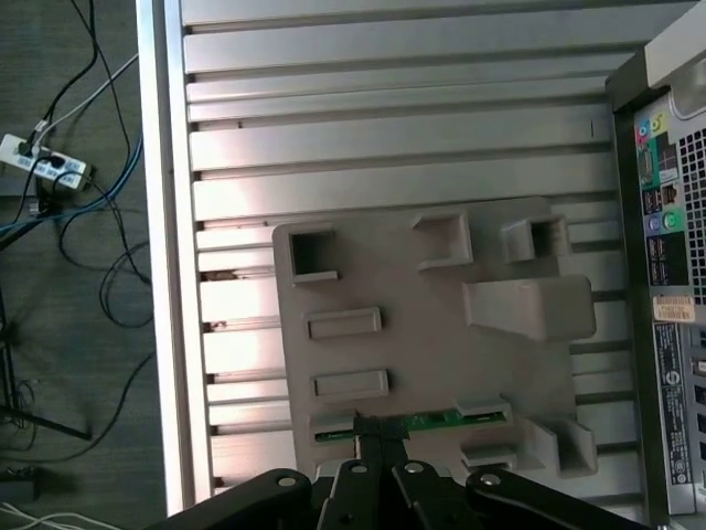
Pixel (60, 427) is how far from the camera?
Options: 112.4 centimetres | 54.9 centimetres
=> 112.4 centimetres
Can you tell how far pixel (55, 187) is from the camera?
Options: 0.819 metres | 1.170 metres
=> 1.170 metres
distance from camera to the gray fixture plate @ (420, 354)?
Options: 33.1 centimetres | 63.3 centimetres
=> 33.1 centimetres
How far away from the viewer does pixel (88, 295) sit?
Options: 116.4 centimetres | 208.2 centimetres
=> 116.4 centimetres
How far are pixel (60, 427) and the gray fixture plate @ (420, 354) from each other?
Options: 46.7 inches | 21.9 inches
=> 46.7 inches
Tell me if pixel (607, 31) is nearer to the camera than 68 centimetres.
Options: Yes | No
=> Yes
